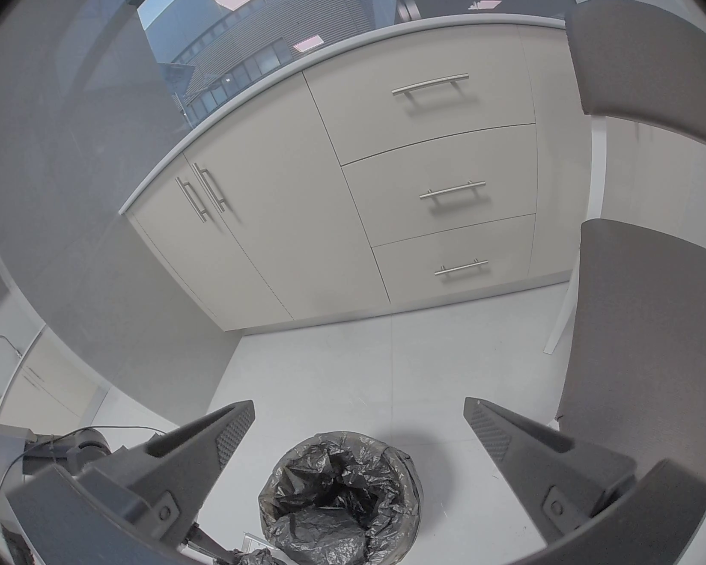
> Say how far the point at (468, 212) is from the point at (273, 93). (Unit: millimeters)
513 millimeters
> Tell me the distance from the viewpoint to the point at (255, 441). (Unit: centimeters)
59.0 centimeters
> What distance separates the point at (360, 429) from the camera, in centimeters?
54.1 centimeters
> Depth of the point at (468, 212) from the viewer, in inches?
19.3 inches
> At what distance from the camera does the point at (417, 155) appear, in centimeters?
42.7 centimeters
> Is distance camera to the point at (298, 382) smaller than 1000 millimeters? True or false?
True
